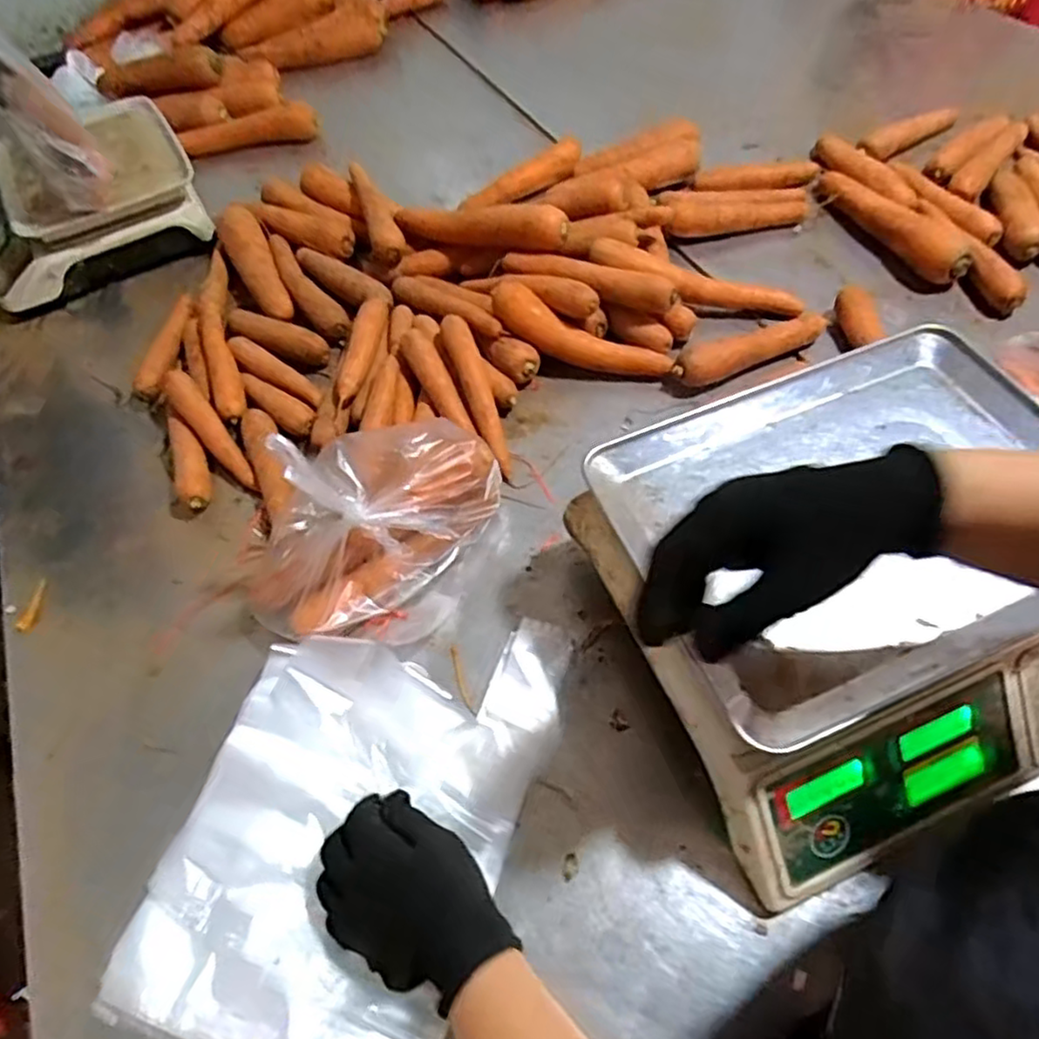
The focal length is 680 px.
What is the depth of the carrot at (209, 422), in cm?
68.5
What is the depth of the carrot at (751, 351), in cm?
69.2
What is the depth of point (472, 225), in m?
0.756
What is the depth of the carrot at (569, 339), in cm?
71.2
